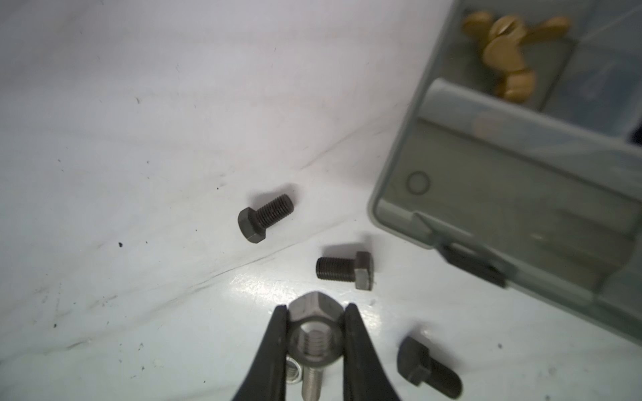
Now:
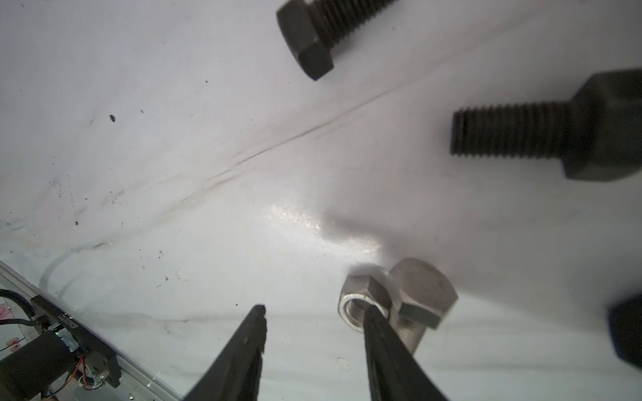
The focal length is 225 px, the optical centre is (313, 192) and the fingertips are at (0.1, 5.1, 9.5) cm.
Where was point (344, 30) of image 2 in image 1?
[269, 224]
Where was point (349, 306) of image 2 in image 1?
[287, 365]
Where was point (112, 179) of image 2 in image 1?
[108, 287]
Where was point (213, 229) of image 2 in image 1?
[191, 321]
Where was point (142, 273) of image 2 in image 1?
[118, 366]
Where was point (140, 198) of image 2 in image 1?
[131, 301]
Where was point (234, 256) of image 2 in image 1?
[205, 341]
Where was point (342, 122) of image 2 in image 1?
[272, 257]
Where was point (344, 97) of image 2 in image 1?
[273, 245]
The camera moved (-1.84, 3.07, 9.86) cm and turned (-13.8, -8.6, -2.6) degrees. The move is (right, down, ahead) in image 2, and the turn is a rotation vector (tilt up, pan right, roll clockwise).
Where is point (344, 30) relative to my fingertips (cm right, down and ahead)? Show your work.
In image 1: (269, 224)
Lens distortion: small, but non-square pixels can throw off triangulation
Depth by eye ~ 7.6 cm
Right of the camera ~ 1.0 cm
Down from the camera ~ -5.1 cm
From the fingertips = (right, down, depth) - fingertips = (1.0, -5.1, 7.6) - (0.1, 5.1, 9.5) = (0.9, -10.2, -1.9) cm
Between the fingers? no
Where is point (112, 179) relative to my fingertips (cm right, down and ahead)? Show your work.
In image 1: (108, 287)
Lens distortion: small
Without the rotation = (108, 287) rotated by (13.8, 8.6, 2.6) degrees = (170, 214)
Disparity in x = 170 - 112 = 58 px
Pixels from centre = 170 - 313 = -143 px
Depth = (focal length * move right - pixels from centre * move ahead) / disparity = (225 * (-1.84) - (-143) * 9.86) / 58 = (-414 - (-1409.98)) / 58 = 995.98 / 58 = 17.2 cm
Right of the camera = (x - centre x) * depth / focal length = (112 - 313) * 17.2 / 225 = -15.4 cm
Down from the camera = (y - centre y) * depth / focal length = (179 - 192) * 17.2 / 225 = -1.0 cm
From the fingertips = (right, down, depth) - fingertips = (-15.4, -1.0, 17.2) - (0.1, 5.1, 9.5) = (-15.5, -6.1, 7.7) cm
Between the fingers? no
